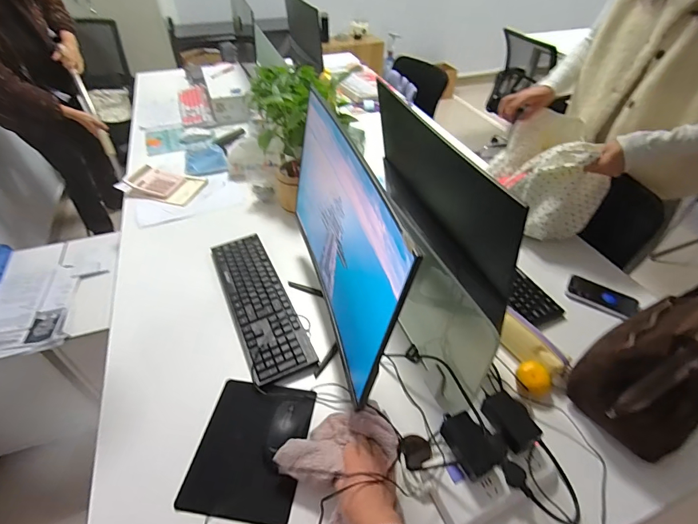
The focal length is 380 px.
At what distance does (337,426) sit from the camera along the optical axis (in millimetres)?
644

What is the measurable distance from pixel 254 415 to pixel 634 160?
3.189 feet

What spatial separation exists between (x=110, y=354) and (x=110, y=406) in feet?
0.377

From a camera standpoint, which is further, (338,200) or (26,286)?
(26,286)

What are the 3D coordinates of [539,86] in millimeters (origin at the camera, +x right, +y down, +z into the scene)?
(512, -471, 1018)

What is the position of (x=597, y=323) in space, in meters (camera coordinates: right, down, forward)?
(0.506, 0.125, 0.772)

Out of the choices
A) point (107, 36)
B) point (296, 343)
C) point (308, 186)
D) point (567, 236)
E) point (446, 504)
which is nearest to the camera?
point (446, 504)

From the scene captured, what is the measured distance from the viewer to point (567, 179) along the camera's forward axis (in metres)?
0.926

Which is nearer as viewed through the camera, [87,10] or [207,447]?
[207,447]

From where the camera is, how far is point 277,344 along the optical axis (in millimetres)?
754

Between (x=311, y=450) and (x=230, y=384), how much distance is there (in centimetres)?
21.7

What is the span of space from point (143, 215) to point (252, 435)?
729mm

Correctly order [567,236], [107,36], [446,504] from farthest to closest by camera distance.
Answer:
[107,36] > [567,236] > [446,504]

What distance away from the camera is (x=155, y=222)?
1053 mm

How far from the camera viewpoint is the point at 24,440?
50.24 inches

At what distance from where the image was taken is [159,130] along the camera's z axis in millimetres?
1436

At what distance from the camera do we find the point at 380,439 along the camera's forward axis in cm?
62.4

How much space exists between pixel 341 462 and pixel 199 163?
3.418 feet

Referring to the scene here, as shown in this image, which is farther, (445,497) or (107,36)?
(107,36)

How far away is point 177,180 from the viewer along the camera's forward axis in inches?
46.72

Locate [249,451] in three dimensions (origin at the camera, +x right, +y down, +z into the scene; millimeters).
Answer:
(-164, 311, 624)

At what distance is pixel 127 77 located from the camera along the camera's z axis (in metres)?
2.179

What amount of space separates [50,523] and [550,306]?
1.668 m
